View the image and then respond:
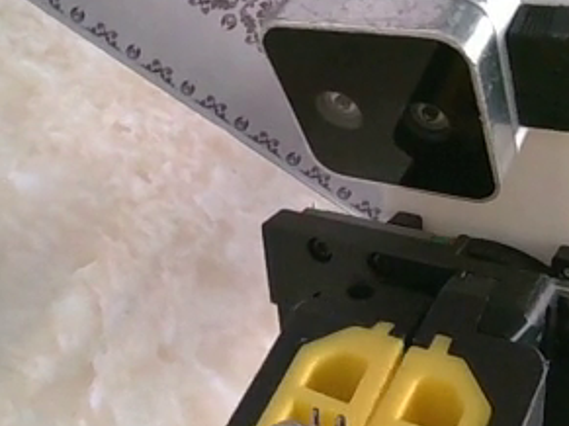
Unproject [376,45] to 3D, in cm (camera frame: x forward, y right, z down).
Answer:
(12.6, 1.5, -2.7)

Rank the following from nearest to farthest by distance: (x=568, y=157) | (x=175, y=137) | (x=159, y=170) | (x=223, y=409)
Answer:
(x=568, y=157), (x=223, y=409), (x=159, y=170), (x=175, y=137)

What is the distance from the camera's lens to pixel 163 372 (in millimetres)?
423

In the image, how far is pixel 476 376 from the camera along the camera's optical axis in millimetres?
135

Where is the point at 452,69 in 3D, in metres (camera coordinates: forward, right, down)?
(0.121, 0.027, -0.023)

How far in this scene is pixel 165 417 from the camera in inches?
15.85

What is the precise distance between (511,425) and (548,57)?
6.1 centimetres

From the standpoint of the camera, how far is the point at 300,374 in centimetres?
14.6

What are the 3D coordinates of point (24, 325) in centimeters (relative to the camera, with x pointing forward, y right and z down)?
(39.6, -13.2, 5.7)

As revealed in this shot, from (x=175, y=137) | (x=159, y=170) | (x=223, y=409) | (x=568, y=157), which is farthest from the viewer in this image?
(x=175, y=137)

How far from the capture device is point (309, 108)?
14.8cm

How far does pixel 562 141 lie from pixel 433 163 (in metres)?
0.024

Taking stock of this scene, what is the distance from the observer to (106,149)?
1.747 ft

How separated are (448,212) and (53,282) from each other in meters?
0.302

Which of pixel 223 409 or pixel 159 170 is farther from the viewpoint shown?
pixel 159 170

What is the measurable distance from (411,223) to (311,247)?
24 mm

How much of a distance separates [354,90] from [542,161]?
41 millimetres

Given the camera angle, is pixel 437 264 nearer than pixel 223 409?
Yes

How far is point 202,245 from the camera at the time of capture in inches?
20.36

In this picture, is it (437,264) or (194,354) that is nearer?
(437,264)

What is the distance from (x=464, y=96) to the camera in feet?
0.411

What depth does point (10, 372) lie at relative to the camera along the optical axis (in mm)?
372
